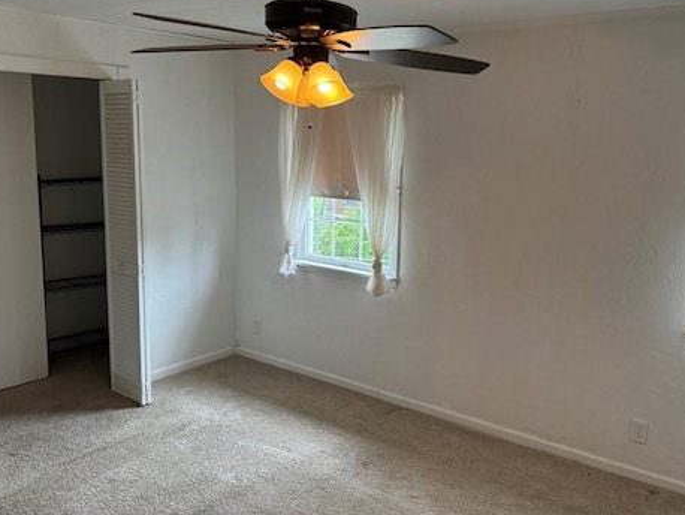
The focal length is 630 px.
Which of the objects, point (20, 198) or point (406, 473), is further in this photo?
point (20, 198)

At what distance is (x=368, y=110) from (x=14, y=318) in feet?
9.30

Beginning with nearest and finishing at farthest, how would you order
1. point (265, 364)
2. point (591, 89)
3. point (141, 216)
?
point (591, 89) → point (141, 216) → point (265, 364)

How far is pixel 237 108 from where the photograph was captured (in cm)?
489

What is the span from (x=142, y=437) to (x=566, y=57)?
10.5 feet

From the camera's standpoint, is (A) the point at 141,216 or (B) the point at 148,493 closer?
(B) the point at 148,493

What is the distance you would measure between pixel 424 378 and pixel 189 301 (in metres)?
1.91

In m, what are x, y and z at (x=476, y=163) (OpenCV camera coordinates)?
(0.79, -0.55, 3.65)

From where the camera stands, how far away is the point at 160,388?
179 inches

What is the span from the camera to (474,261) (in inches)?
148

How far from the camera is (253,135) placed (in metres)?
4.82

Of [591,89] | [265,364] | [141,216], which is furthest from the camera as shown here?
[265,364]

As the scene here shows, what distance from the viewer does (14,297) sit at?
4522 mm

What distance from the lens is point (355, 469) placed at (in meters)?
3.44

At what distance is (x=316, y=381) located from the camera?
468 centimetres

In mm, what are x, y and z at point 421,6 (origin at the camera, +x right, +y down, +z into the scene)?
(392, -1248, 3087)

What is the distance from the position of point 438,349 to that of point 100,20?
2939mm

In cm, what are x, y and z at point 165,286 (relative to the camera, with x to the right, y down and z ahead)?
(-129, 21, 471)

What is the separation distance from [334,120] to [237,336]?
2000mm

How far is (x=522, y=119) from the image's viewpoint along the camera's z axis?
3448mm

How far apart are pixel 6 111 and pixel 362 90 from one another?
7.73 ft

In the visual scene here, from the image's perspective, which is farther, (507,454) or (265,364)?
(265,364)

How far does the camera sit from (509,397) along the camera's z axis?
374 cm
